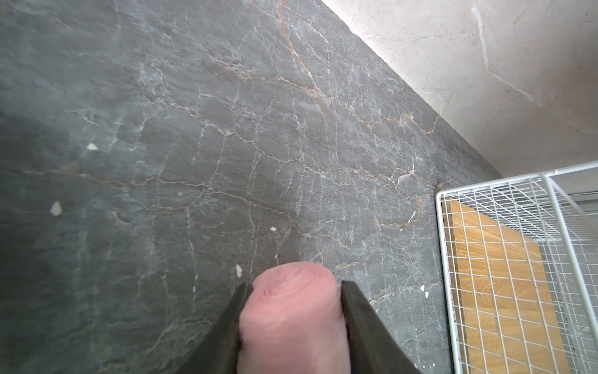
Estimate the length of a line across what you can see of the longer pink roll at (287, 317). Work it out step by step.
Physical size: about 3.9 cm
Edge pixels: (239, 317), (343, 317)
Size in the image = 343 - 239 = 104 px
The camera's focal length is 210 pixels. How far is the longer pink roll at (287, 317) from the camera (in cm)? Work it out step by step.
Depth = focal length * physical size / size in the image = 210 * 3.9 / 104 = 7.9 cm
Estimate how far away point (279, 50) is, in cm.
15.1
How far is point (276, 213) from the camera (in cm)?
12.0
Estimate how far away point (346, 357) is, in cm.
7.6
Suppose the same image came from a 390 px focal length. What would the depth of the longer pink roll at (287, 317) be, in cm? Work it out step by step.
Depth = focal length * physical size / size in the image = 390 * 3.9 / 104 = 14.6 cm
